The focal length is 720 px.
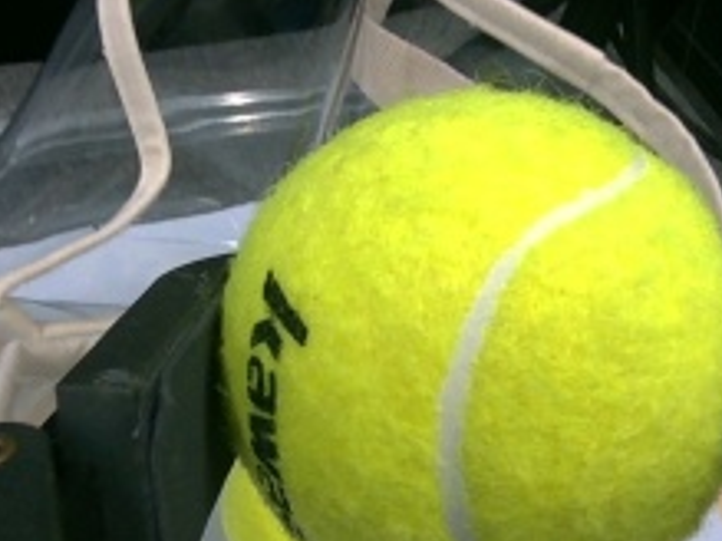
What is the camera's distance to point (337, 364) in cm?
6.9

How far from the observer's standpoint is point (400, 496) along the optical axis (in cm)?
6.9

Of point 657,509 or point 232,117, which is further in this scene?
point 232,117

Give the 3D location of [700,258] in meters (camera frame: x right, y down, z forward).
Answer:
(0.035, -0.001, 0.071)

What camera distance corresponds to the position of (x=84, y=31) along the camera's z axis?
8.36 inches

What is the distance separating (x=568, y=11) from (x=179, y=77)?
4.240ft

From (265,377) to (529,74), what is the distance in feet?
0.564

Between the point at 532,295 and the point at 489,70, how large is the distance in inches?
7.14

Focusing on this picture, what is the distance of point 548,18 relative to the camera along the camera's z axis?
1373 mm

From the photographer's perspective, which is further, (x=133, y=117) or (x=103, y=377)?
(x=133, y=117)

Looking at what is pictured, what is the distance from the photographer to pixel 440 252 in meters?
0.066

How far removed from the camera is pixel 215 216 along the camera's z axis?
1.297 feet

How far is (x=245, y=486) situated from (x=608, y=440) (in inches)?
8.78

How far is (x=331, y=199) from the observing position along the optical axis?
0.073 m

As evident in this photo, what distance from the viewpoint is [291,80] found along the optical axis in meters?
0.269

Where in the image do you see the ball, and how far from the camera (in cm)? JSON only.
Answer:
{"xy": [492, 361], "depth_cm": 6.4}

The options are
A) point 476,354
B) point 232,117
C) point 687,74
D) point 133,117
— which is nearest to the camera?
point 476,354

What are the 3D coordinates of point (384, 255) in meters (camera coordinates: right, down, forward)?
(0.002, -0.001, 0.068)
